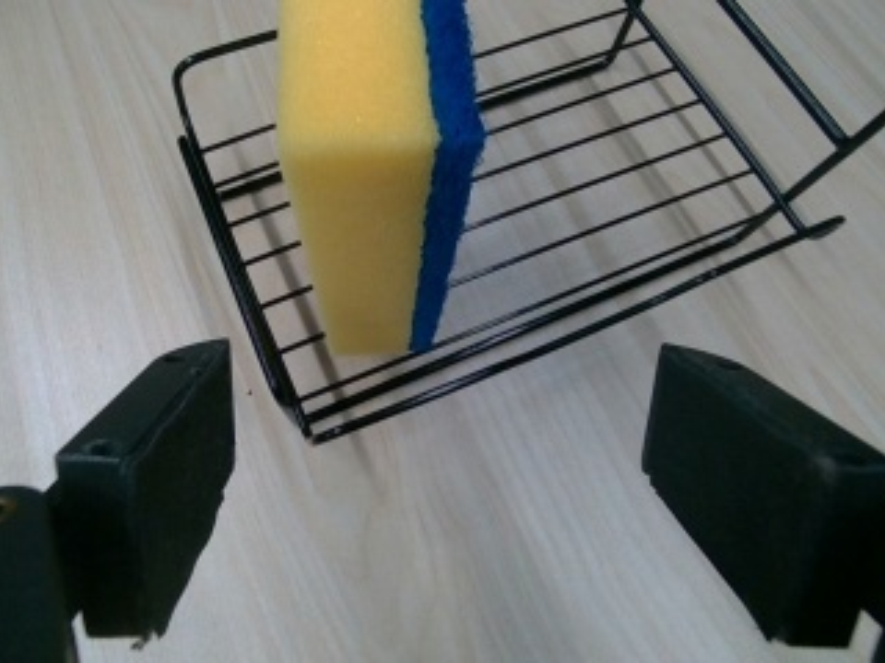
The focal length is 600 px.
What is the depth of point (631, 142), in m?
0.274
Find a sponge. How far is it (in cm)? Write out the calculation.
Location: (380, 128)
Endpoints: (286, 176), (468, 176)
Apparent size = 468 - 286 = 182 px
Actual size ≈ 3.1 cm
Distance = focal length × actual size / apparent size = 600 × 3.1 / 182 = 10.2 cm
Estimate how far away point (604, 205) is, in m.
0.262
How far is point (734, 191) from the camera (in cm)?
26.5
